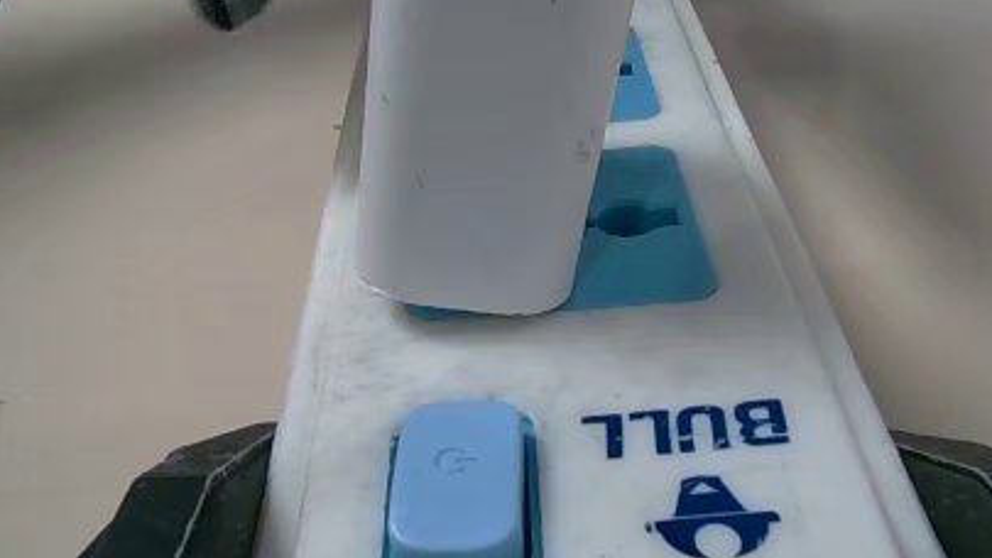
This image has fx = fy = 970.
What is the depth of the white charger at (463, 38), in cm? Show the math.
Real size ≈ 2.2 cm
Edges: (371, 32), (623, 49)
Apparent size = √((623 − 371)² + (49 − 32)²) = 253 px
Distance = focal length × real size / apparent size = 970 × 2.2 / 253 = 8.4 cm
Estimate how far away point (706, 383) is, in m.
0.09
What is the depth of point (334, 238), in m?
0.11
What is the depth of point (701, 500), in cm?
7.7
